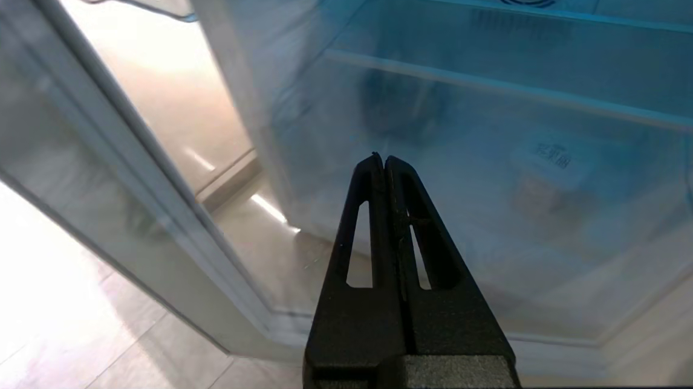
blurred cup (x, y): (550, 174)
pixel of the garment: no garment visible
